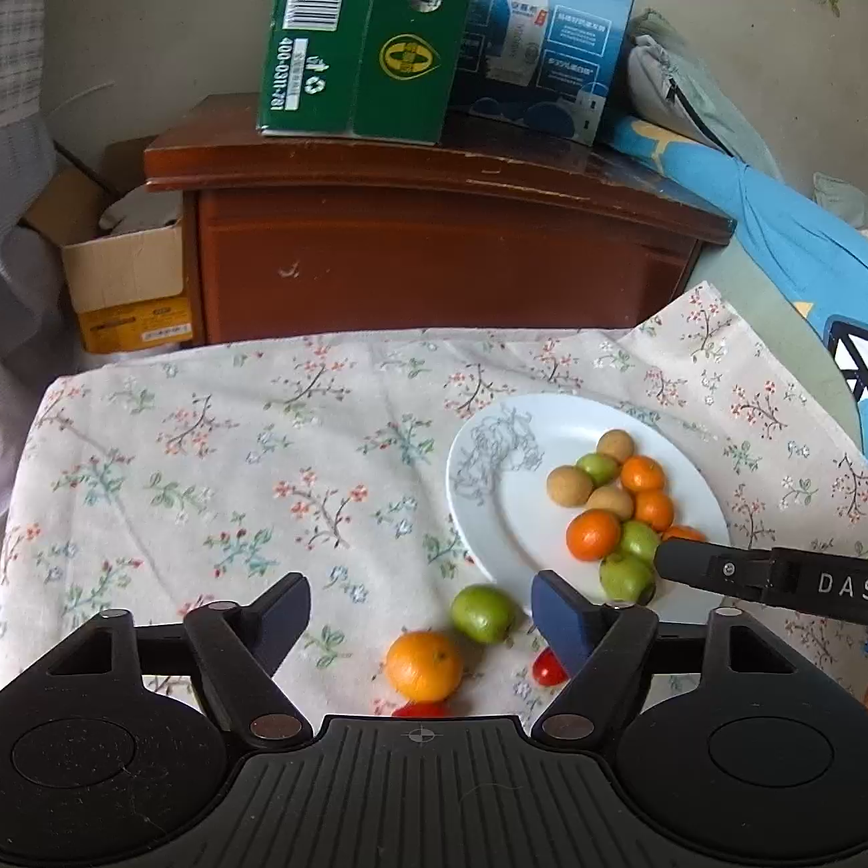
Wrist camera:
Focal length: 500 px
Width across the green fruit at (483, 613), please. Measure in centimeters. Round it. Around 3 cm across.
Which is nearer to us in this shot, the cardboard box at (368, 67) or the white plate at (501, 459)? Pretty sure it's the cardboard box.
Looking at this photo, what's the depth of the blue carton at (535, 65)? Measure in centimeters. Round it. The depth is 42 cm.
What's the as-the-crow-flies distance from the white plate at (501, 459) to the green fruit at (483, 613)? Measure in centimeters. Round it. The distance is about 12 cm.
